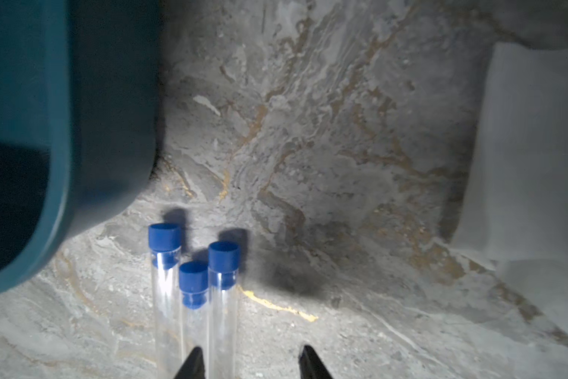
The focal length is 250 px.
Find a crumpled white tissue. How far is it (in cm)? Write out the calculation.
Pixel: (546, 174)
Edge pixels: (537, 49), (537, 306)
Span in the image = 306 - 49 = 257 px
Actual span ≈ 10.0 cm
Depth = focal length · actual span / span in the image = 250 · 10.0 / 257 = 9.7 cm
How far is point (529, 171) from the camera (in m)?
0.10
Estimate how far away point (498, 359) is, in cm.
12.1
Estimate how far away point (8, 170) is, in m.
0.14
